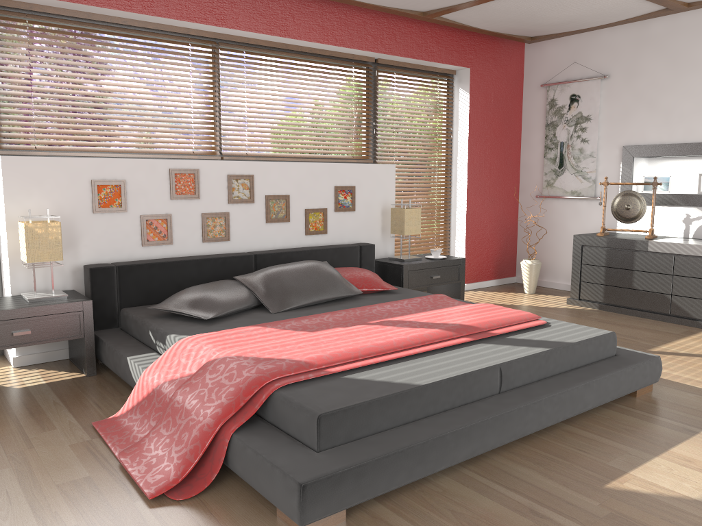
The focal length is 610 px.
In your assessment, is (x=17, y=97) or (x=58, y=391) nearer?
(x=58, y=391)

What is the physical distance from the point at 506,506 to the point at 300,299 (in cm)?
190

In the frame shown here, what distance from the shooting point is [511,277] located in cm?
637

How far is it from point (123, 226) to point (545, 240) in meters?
4.07

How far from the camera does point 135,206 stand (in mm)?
3821

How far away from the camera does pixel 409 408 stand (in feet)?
7.33

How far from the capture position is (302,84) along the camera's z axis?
4772 millimetres

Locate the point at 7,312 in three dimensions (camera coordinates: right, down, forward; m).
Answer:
(-1.72, 0.25, 3.06)

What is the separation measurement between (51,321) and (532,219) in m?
4.61

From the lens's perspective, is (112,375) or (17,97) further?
(17,97)

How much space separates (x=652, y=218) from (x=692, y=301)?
788 mm

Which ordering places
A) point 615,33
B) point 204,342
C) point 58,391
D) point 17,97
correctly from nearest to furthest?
point 204,342 → point 58,391 → point 17,97 → point 615,33

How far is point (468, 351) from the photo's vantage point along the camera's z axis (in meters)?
2.73

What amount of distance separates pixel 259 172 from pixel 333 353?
216cm

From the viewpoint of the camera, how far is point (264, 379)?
226 cm

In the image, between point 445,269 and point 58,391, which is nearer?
point 58,391

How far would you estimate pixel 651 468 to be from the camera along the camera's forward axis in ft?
7.50

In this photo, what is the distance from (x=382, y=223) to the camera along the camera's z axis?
5.08 m

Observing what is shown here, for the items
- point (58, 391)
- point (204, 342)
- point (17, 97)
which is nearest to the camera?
point (204, 342)

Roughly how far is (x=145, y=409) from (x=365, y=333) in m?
1.02

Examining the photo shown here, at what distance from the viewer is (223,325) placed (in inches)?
126

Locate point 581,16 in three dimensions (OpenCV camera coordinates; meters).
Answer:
(1.79, -1.91, 4.71)

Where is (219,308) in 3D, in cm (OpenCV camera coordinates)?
(-72, 25, 333)
